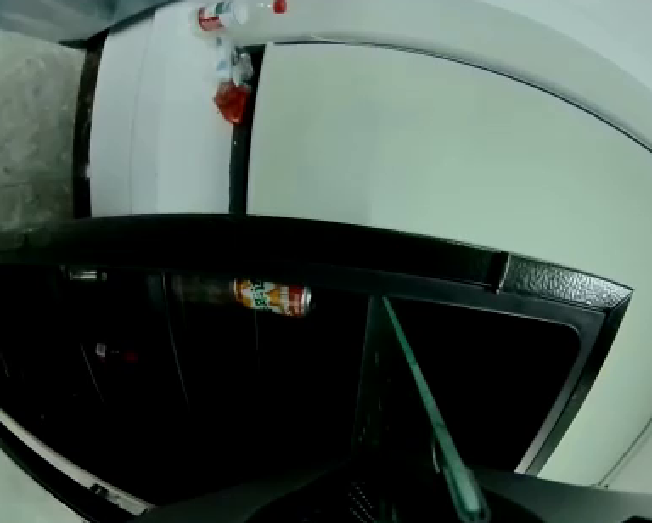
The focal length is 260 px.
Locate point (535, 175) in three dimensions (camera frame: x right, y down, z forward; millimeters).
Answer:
(517, -256, 532)

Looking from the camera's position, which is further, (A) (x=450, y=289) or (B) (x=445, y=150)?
(B) (x=445, y=150)

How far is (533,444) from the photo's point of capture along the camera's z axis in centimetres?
12.0

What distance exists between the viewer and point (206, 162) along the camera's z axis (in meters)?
0.724

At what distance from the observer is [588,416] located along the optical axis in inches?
22.90

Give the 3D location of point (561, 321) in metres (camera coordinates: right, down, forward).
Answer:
(0.137, 0.028, 0.108)

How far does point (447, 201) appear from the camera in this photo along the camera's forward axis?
23.55 inches

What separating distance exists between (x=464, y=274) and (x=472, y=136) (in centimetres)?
60.8

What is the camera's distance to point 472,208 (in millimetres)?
586

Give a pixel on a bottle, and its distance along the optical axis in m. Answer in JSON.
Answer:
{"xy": [272, 298], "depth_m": 0.350}

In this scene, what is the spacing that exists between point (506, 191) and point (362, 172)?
366 millimetres

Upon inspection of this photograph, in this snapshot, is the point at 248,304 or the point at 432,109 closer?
the point at 248,304

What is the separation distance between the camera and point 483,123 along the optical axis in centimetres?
54.3

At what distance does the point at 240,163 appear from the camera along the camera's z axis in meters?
0.778

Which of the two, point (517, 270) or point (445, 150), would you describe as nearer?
point (517, 270)

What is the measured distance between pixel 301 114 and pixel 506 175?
52.7 cm

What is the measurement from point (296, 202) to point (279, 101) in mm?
264

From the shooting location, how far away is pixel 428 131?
57.8cm
